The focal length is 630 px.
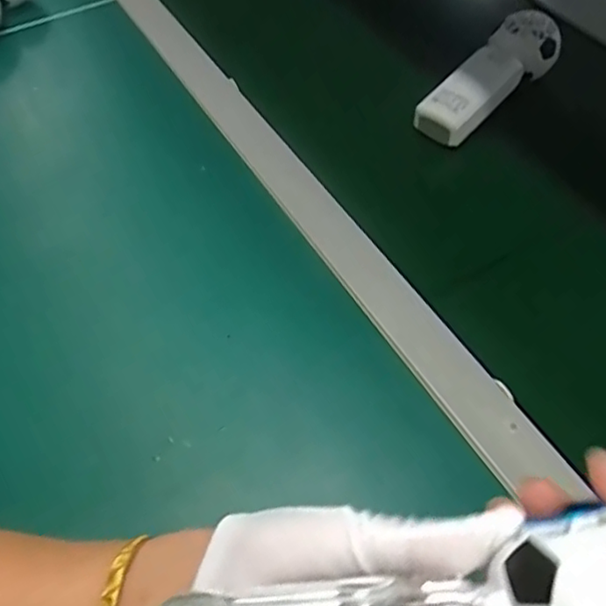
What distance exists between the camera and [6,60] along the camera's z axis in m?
0.629

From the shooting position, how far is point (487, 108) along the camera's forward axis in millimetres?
556

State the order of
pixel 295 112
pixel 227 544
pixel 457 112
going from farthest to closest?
1. pixel 295 112
2. pixel 457 112
3. pixel 227 544

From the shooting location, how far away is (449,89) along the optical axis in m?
0.560

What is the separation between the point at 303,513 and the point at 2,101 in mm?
528

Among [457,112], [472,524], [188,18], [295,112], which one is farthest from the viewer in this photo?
[295,112]

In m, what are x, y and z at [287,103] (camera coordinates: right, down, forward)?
(-0.043, -0.538, 1.670)

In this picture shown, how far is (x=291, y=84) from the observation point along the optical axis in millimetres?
1724

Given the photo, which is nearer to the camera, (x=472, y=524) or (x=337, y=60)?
(x=472, y=524)

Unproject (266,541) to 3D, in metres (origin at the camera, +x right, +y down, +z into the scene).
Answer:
(-0.014, 0.089, 0.236)

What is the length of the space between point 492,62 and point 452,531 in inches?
19.25

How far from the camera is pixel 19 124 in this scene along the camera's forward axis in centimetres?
57.1

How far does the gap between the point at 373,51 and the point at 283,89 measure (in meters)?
0.303

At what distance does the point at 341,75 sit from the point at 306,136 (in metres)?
0.216

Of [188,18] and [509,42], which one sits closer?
[509,42]

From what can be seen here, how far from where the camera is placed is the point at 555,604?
0.618ft

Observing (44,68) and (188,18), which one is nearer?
(44,68)

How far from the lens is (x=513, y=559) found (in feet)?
0.670

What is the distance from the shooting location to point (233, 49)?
4.710 ft

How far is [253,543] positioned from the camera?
23.8cm

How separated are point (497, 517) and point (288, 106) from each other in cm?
159.1

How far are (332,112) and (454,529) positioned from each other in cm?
177.5

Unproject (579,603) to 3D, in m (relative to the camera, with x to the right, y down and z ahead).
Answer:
(0.079, 0.086, 0.186)
